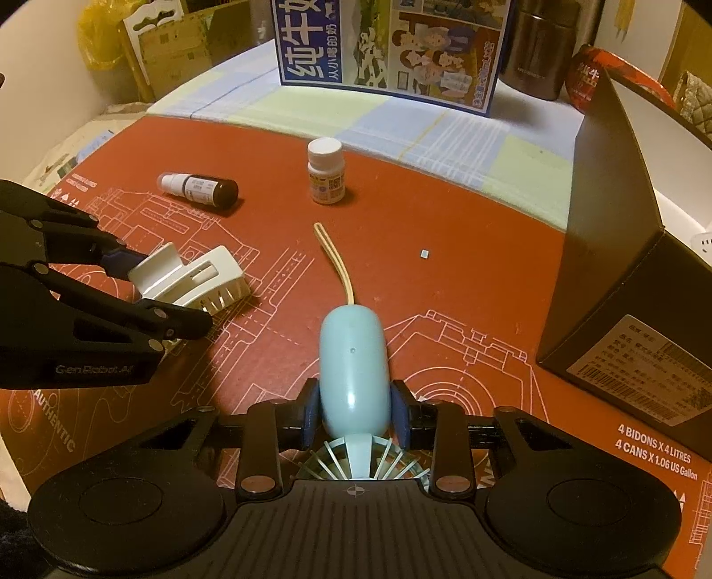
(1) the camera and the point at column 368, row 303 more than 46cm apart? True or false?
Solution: false
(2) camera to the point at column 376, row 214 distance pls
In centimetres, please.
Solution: around 23.9cm
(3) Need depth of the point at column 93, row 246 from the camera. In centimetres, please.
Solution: around 13.7cm
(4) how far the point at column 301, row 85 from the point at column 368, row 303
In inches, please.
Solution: around 13.7in
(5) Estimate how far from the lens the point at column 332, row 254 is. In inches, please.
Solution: around 8.4in
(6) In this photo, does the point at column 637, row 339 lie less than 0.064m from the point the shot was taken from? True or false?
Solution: false
